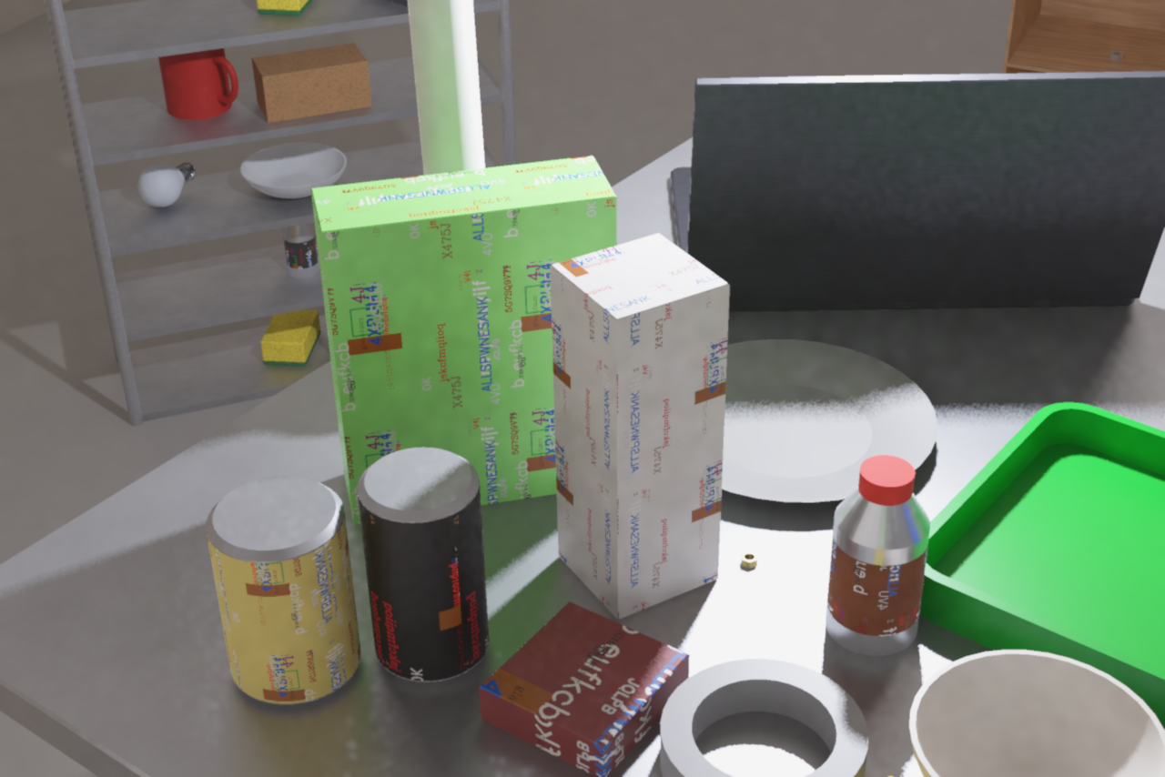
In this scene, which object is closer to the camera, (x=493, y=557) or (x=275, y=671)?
(x=275, y=671)

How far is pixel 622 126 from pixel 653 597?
228.3 centimetres

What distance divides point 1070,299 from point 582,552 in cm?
49.5

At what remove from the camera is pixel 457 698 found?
926mm

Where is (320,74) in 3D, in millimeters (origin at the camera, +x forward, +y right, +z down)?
(2203, -348, -418)

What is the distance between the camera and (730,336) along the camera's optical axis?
4.092 feet

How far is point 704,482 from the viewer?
96.1cm

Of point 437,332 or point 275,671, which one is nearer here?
point 275,671

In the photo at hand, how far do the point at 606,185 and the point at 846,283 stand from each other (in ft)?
1.07

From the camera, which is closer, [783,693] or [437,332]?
[783,693]

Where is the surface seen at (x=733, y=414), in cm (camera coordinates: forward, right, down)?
(115.2, 10.5, 1.8)

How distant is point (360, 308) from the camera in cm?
97.6

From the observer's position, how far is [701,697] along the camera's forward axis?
0.89 m

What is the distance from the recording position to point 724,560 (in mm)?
1024

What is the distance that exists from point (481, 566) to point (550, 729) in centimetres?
9.9

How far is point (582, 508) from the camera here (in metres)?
0.97

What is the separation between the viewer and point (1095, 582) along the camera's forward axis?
3.269 feet

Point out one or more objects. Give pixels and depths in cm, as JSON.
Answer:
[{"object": "plate", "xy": [815, 418], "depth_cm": 114.6}, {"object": "can", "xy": [285, 589], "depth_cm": 87.3}]
